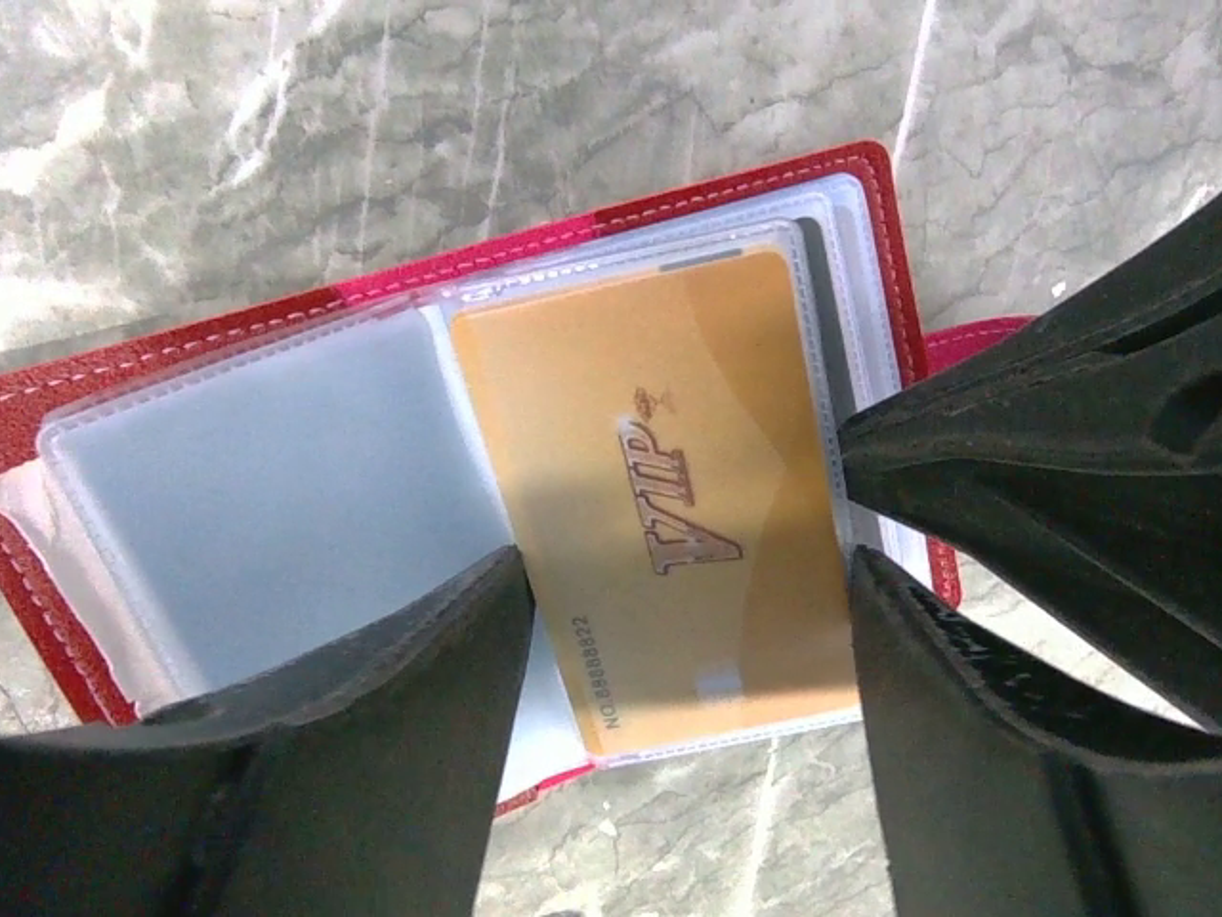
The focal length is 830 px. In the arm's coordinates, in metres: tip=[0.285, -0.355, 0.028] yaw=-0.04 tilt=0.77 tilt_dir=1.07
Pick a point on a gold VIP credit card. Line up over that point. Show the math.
Gold VIP credit card: at (638, 377)
Spot straight below the gripper: (689, 560)
Error right in the image ≈ -0.011 m
Error up in the image ≈ 0.034 m
Image right, in the arm's axes = (cos(yaw), sin(yaw)) = (cos(-0.04), sin(-0.04)) = (0.999, -0.040)
Image up, in the arm's axes = (-sin(yaw), cos(yaw)) = (0.040, 0.999)
Move = error right × image right + error up × image up = -0.011 × (0.999, -0.040) + 0.034 × (0.040, 0.999) = (-0.010, 0.034) m
Target = tip + move = (0.285, -0.355) + (-0.010, 0.034) = (0.275, -0.321) m
Length of the move = √((-0.010)² + 0.034²) = 0.035 m
Lined up to begin with (within 0.02 m)? 0.035 ≥ 0.02, so no
